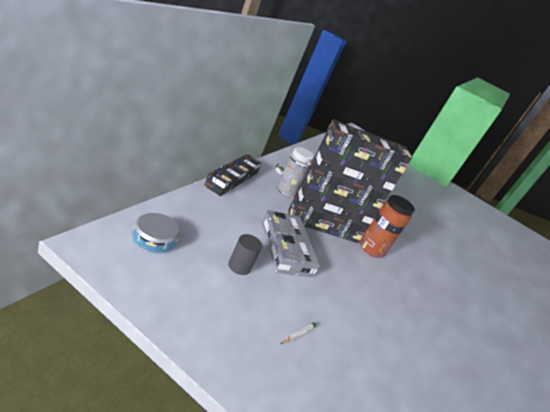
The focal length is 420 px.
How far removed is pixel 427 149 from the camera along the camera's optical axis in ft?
5.509

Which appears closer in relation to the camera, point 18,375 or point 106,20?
point 106,20

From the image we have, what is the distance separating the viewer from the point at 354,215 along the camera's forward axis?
3.381 feet

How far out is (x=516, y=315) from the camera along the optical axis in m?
1.091

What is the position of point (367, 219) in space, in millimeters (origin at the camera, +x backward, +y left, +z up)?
(-1038, -228, -33)

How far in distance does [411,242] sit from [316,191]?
1.244ft

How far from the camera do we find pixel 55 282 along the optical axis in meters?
1.401

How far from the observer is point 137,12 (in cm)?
104.2

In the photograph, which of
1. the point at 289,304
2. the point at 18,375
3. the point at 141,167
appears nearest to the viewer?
the point at 289,304

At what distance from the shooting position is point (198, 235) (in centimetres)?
86.7

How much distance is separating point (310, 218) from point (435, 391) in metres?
0.457

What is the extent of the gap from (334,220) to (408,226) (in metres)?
0.349

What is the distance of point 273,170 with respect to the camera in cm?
123.2

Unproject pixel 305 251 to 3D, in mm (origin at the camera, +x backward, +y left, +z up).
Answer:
(-895, -65, -98)

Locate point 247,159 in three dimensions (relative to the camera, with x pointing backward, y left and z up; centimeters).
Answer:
(-113.8, 7.6, 12.7)

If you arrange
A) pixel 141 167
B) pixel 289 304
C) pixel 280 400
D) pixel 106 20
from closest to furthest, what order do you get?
pixel 280 400
pixel 289 304
pixel 106 20
pixel 141 167

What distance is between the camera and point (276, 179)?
119.1 centimetres

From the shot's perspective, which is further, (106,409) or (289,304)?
(106,409)

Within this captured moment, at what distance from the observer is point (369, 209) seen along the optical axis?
1.021 m

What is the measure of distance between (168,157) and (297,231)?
75.9 cm

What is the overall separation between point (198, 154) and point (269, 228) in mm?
842

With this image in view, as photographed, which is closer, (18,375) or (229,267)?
(229,267)

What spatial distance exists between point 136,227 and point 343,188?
476 mm
